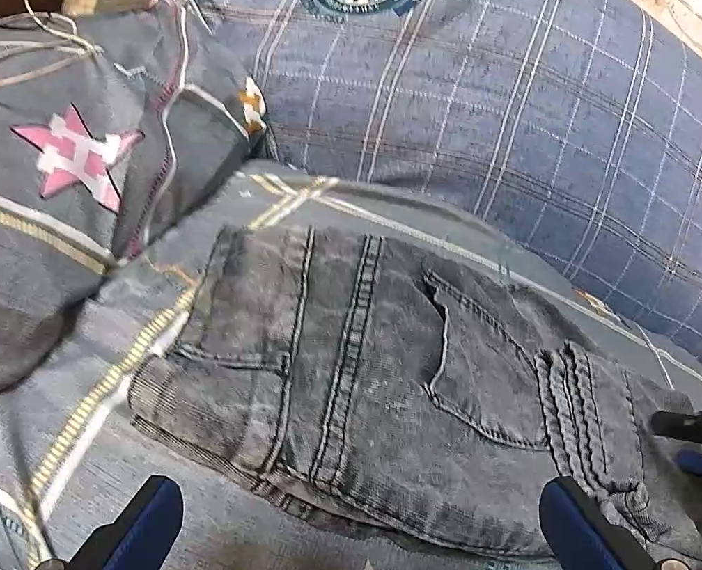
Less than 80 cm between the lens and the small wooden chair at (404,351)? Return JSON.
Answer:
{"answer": null}
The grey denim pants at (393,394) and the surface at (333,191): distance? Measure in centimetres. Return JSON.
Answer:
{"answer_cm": 29.5}
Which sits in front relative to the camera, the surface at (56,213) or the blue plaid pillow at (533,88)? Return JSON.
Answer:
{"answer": "surface at (56,213)"}
